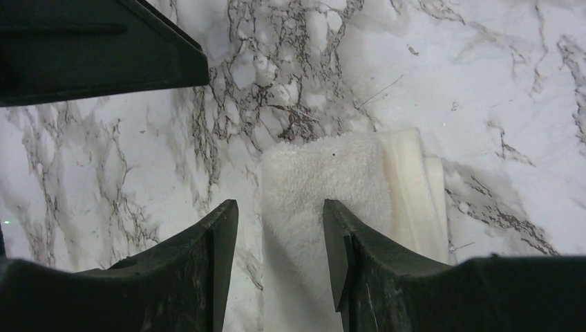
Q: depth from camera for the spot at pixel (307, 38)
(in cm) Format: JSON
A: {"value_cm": 22.7}
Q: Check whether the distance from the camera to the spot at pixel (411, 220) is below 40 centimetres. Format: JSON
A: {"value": true}
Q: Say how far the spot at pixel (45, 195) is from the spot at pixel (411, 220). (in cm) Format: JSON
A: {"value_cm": 37.7}
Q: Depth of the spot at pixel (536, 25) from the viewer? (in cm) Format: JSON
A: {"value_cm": 17.2}
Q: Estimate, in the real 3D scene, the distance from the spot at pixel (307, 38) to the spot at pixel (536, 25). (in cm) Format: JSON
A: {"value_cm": 14.3}
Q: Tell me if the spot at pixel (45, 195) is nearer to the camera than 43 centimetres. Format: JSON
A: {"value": true}
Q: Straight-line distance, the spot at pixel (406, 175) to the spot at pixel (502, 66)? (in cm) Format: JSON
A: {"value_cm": 8.7}
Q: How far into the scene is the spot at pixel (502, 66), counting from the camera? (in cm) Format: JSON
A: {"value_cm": 17.7}
